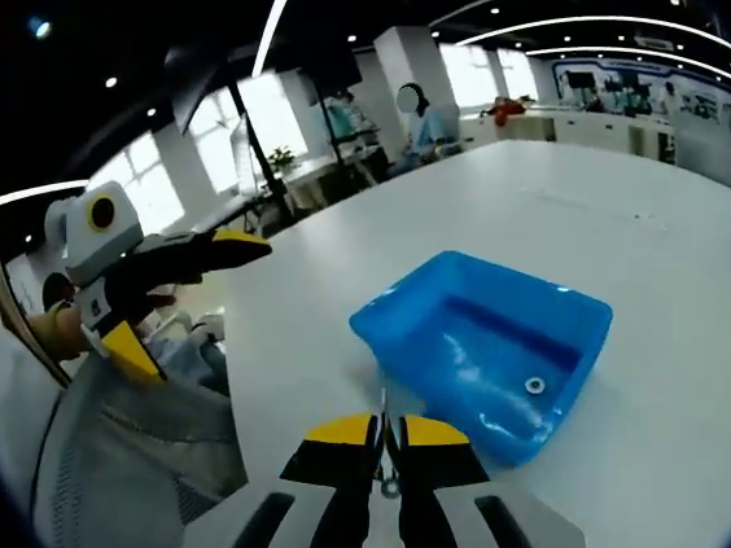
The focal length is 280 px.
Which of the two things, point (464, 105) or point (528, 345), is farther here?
point (464, 105)

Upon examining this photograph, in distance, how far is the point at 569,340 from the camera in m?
0.16

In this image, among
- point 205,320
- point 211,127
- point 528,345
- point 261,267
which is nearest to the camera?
point 528,345

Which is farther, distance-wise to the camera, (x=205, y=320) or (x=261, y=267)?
(x=205, y=320)

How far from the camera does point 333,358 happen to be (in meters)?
0.26

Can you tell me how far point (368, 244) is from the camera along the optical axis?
0.46m

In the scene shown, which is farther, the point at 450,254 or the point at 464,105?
the point at 464,105

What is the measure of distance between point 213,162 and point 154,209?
45.92 inches

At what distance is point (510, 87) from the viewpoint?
4253 millimetres

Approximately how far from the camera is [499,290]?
213mm

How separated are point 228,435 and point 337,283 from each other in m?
0.25

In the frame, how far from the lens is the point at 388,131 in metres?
4.12

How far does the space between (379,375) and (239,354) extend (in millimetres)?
198

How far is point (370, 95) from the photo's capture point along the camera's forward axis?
380.9cm

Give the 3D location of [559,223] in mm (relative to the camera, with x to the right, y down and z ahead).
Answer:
(284, -78, 327)

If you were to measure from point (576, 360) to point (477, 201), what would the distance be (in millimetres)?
382

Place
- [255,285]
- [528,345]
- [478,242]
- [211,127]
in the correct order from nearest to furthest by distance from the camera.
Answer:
[528,345] < [478,242] < [255,285] < [211,127]

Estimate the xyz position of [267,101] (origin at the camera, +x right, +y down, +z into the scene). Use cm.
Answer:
(-153.9, -263.2, 340.0)

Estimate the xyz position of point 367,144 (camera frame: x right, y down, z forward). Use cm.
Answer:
(0.2, -109.9, 214.0)

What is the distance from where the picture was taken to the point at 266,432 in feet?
0.68

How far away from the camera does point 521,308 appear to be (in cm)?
19.8

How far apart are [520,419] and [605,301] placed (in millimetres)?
155

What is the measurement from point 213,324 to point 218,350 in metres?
0.10
